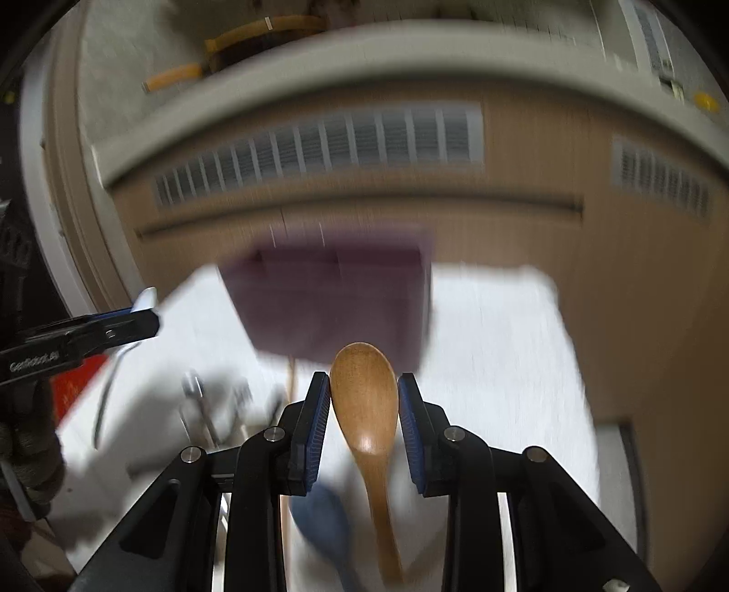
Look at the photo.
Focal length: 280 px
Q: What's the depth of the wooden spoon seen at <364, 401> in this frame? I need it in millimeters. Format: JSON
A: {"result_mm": 105}
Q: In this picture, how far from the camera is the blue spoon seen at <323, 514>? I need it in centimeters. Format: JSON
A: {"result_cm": 14.7}
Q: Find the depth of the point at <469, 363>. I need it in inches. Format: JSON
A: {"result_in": 9.5}
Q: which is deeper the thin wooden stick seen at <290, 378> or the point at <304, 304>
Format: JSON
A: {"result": "thin wooden stick seen at <290, 378>"}
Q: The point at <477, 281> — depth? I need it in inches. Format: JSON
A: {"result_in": 13.7}
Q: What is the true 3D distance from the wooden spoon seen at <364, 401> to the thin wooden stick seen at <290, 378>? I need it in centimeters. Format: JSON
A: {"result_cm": 16.6}
